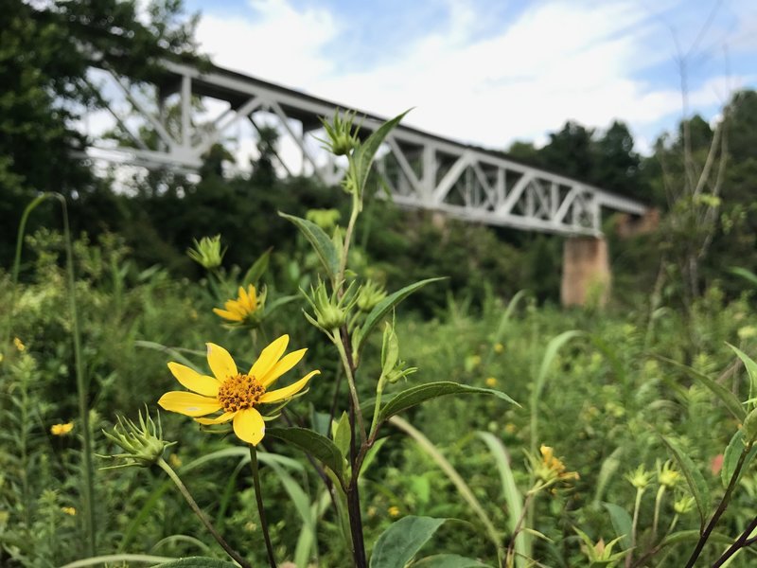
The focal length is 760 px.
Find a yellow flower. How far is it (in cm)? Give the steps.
Position in the image: (236, 388)
Opposite edges: (158, 403), (319, 371)
Apparent span = sqrt((319 - 158)^2 + (403 - 371)^2) = 164 px
True span ≈ 6.8 cm
Depth = focal length * true span / apparent span = 760 * 6.8 / 164 = 31.5 cm
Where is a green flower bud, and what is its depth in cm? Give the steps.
Position in the image: (137, 441)
Opposite edges: (99, 456), (175, 442)
Apparent span = sqrt((175 - 99)^2 + (456 - 442)^2) = 77 px
True span ≈ 3.1 cm
Depth = focal length * true span / apparent span = 760 * 3.1 / 77 = 30.6 cm
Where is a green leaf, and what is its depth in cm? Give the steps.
Position in the image: (431, 394)
Opposite edges: (381, 406), (509, 397)
Apparent span = sqrt((509 - 381)^2 + (406 - 397)^2) = 128 px
True span ≈ 5.1 cm
Depth = focal length * true span / apparent span = 760 * 5.1 / 128 = 30.3 cm
